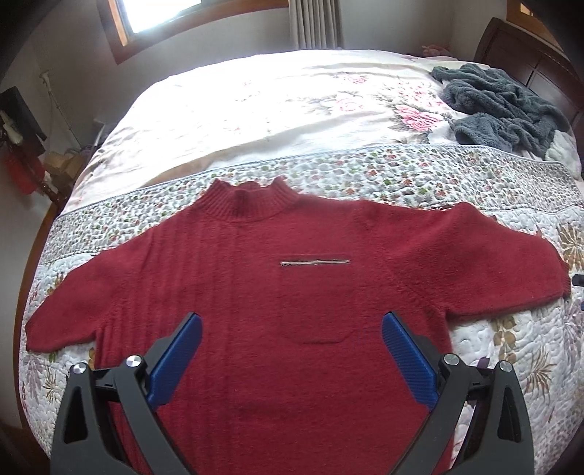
- is point (303, 109) closer than 30 centimeters to the camera
1: No
2: Yes
- 1
- How far is point (441, 280) located from point (196, 268)?
1: 19.7 centimeters
2: 31.4 centimeters
3: 12.4 centimeters
- 2
- I'd like to know the distance between point (303, 109) and point (318, 389).
1: 99.3 centimeters
2: 57.7 centimeters
- 2
- the depth at point (255, 216)?
1: 58.5 centimeters
2: 106.6 centimeters
3: 32.1 centimeters
- 3
- Which sits closer to the camera, point (360, 124) or point (441, 280), in this frame?
1: point (360, 124)
2: point (441, 280)
- 2
- Between point (272, 269) and point (255, 216), what's the distance?
1: 13.0 centimeters
2: 9.1 centimeters
- 2
- For point (196, 268) and point (318, 389), how much farther from the camera is the first?
1: 8.8 centimeters
2: 4.5 centimeters
- 1
